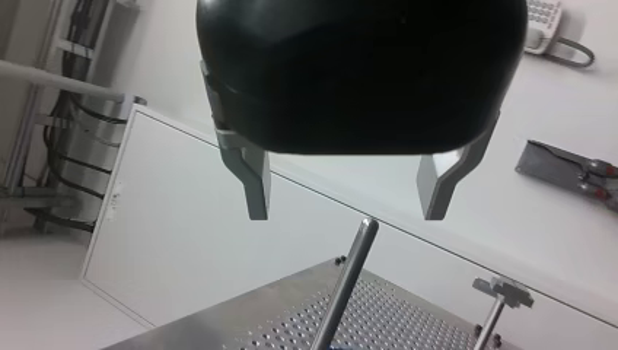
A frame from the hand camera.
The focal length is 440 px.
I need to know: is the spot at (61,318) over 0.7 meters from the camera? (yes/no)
yes

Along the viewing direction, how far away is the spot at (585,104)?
Looks like 1.26 meters.

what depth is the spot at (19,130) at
Depth: 1.69 meters.

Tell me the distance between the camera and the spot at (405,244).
It's about 1.19 meters away.

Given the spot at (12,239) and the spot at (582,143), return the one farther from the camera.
The spot at (12,239) is farther.

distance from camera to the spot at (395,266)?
About 1.20 meters from the camera.

